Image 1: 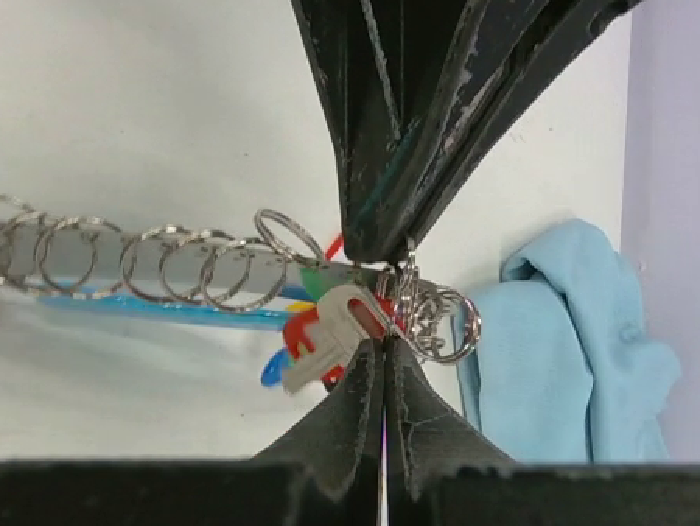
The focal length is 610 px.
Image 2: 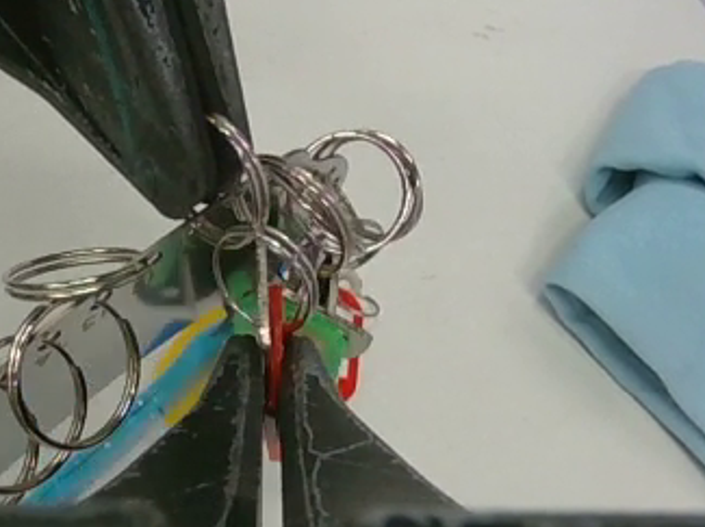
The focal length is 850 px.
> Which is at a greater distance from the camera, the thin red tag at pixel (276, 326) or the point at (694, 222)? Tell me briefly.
Farther: the point at (694, 222)
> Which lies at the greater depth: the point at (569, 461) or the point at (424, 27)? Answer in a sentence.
The point at (424, 27) is further away.
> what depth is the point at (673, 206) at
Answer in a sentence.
It's about 390 mm away.
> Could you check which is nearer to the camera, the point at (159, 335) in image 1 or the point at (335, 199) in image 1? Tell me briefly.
The point at (159, 335) in image 1.
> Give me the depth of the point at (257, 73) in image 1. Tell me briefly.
320 mm, roughly.
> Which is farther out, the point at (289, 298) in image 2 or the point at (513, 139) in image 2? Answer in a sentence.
The point at (513, 139) in image 2 is more distant.
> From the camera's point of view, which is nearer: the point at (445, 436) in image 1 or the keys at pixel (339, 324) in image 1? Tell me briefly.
Should be the point at (445, 436) in image 1.
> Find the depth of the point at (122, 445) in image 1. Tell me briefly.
Somewhere near 256 mm.
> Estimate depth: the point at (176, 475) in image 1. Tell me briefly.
Estimated at 34 mm.
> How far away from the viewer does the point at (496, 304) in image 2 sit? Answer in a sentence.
Its depth is about 366 mm.
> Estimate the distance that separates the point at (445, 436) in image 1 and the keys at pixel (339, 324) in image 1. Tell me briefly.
78 mm
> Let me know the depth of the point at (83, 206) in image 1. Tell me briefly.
Depth: 253 mm.
